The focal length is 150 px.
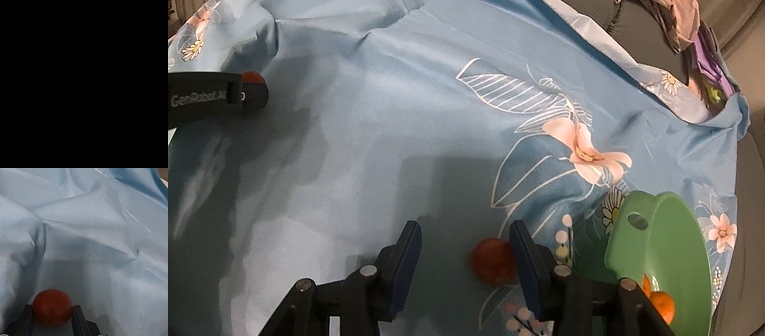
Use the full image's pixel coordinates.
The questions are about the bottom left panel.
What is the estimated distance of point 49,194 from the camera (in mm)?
204

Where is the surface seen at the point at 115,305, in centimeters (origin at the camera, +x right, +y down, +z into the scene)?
(3.4, 5.3, 14.9)

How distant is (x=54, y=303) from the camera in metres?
0.10

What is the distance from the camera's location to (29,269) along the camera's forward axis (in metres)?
0.12

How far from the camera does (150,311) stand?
16.2 cm

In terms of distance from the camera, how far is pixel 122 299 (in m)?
0.15

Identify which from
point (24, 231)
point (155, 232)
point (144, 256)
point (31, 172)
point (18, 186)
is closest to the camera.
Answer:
point (24, 231)

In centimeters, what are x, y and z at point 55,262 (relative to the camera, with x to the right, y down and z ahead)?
(-2.8, 1.1, 14.9)

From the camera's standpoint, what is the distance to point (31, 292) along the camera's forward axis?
0.12 metres

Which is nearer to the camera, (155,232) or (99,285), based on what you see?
(99,285)

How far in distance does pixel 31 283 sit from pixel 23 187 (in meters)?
0.15

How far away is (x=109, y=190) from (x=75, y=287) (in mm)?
173

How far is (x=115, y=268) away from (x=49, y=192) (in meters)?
0.14

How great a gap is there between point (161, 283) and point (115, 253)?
0.08 meters

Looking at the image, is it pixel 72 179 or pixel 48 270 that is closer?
pixel 48 270

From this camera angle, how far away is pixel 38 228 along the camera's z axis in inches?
5.09

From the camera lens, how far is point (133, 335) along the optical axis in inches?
5.41
